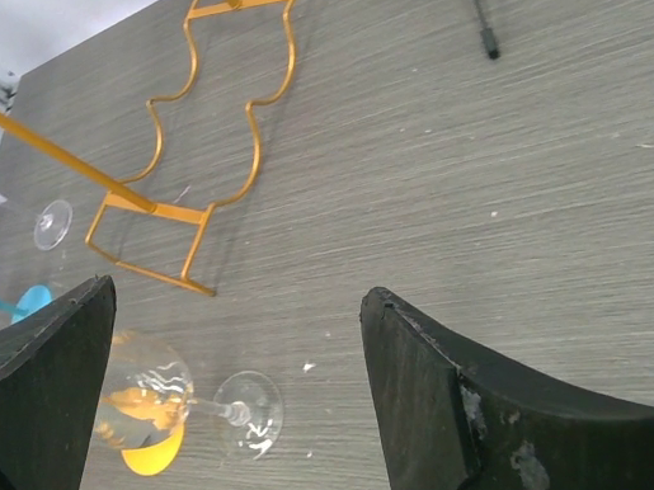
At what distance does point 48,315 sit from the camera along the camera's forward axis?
108mm

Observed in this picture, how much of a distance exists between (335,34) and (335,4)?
40mm

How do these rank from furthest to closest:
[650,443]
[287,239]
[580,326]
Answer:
[287,239]
[580,326]
[650,443]

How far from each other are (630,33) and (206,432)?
42.4cm

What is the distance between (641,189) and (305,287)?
9.20 inches

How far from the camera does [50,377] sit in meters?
0.10

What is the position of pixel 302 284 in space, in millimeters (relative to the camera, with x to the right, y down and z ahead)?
(-21, 32, 447)

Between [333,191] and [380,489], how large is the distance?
0.23 metres

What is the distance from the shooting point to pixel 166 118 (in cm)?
61.8

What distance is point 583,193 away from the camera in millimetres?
375

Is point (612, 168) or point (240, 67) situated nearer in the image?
point (612, 168)

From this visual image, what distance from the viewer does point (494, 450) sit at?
76 millimetres

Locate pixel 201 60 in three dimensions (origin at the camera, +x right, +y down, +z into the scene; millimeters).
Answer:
(-148, -217, 626)

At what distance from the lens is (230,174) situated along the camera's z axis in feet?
1.75

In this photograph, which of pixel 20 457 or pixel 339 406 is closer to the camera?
pixel 20 457

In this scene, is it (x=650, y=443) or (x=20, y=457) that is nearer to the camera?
(x=650, y=443)

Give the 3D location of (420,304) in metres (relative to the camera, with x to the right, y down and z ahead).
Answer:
(0.064, 0.041, 0.397)

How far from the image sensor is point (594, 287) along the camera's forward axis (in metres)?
0.35

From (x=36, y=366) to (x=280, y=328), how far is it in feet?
1.17

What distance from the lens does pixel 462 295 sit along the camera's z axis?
386mm

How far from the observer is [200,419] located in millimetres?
446

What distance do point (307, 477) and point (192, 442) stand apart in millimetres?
110

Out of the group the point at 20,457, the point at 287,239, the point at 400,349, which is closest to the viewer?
the point at 20,457
